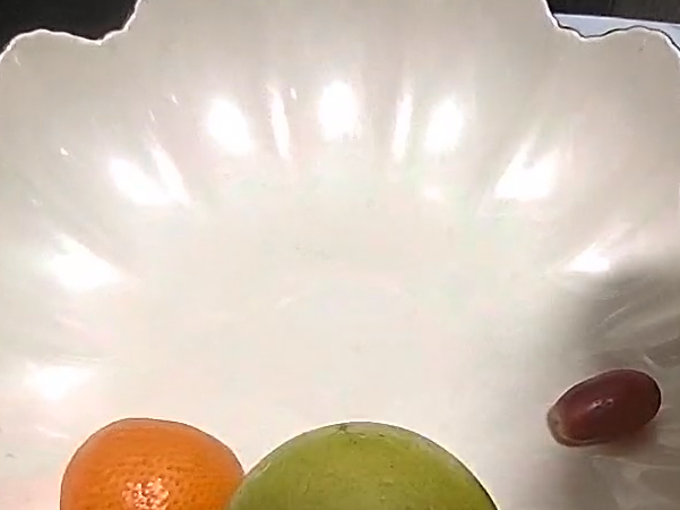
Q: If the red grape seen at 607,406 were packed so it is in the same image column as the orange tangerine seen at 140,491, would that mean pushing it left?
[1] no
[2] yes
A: [2] yes
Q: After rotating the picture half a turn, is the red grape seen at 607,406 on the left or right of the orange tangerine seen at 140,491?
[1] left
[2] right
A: [1] left
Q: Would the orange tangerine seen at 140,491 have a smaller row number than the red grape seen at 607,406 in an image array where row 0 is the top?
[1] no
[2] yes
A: [1] no
